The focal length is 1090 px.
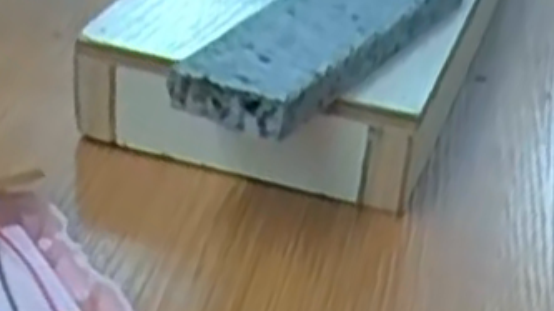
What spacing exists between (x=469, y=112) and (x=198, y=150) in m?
0.13

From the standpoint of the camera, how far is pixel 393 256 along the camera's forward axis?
385mm

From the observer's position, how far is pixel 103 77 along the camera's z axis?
0.42 metres

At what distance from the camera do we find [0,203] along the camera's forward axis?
36.6 centimetres

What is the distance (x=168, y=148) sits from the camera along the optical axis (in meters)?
0.42

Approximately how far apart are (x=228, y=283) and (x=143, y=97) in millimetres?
89

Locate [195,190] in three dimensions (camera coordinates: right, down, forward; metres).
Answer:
(-0.031, 0.013, 0.418)

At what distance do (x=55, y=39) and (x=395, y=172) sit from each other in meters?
0.20

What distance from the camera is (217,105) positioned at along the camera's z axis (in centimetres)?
36.0

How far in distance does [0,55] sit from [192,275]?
0.20 meters

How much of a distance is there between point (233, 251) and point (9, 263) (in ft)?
0.27

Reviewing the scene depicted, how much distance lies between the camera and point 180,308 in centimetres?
34.9

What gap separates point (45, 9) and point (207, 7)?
9.8 centimetres

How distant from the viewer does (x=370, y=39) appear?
1.305ft

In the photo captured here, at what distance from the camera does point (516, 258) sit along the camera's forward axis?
0.38 m

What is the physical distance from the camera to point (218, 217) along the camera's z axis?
41.2cm

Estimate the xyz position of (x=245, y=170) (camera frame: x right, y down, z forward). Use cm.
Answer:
(-1.2, 0.6, 41.5)

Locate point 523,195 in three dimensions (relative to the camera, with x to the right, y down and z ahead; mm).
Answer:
(93, 15, 409)
